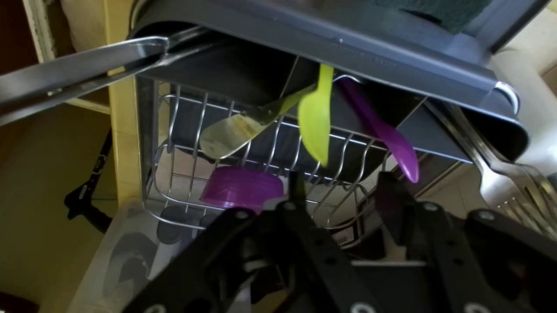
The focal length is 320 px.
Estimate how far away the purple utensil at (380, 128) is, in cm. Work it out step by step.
True size: about 9.7 cm
Edges: (338, 80), (419, 173)
Size in the image = sqrt((419 - 338)^2 + (173 - 80)^2) = 123 px
Depth = focal length * true size / size in the image = 320 * 9.7 / 123 = 25.2 cm
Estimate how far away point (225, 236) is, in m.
0.10
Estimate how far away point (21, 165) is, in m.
1.10
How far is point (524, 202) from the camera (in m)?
0.26
